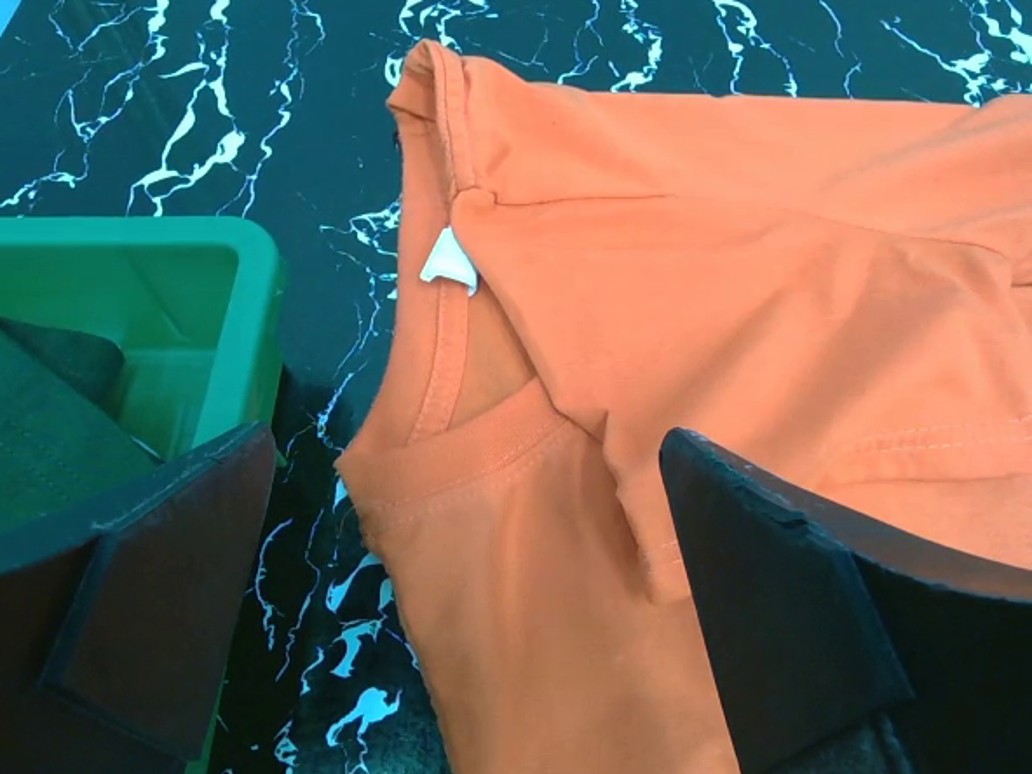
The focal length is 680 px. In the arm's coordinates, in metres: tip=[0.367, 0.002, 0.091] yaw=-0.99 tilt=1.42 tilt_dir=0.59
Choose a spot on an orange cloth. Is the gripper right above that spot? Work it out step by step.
Orange cloth: pixel (785, 279)
Spot straight below the gripper: (478, 548)
Offset right in the picture ~ 0.115 m
Offset up in the picture ~ 0.100 m
Picture right, in the arm's axes = (cos(yaw), sin(yaw)) = (cos(-0.99), sin(-0.99)) = (0.549, -0.836)
Picture up, in the arm's axes = (-sin(yaw), cos(yaw)) = (0.836, 0.549)
Move = offset right * picture right + offset up * picture up = 0.115 * (0.549, -0.836) + 0.100 * (0.836, 0.549) = (0.147, -0.041) m
Goal = tip + move = (0.367, 0.002) + (0.147, -0.041) = (0.514, -0.039) m
Distance to move = sqrt(0.147**2 + (-0.041)**2) = 0.153 m
Lined up (within 0.02 m)? 0.153 >= 0.02, so no
